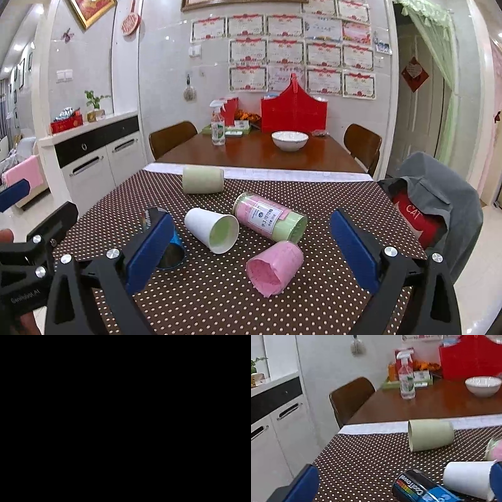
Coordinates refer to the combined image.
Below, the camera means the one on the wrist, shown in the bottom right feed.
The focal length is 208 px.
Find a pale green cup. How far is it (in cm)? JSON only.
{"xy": [431, 434], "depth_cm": 49.0}
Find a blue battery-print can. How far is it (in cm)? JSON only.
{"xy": [429, 501], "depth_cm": 27.0}
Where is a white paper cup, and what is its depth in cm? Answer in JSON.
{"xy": [468, 479], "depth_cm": 31.8}
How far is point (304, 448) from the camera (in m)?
1.492
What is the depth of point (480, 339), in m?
1.116
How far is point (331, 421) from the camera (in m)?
1.647
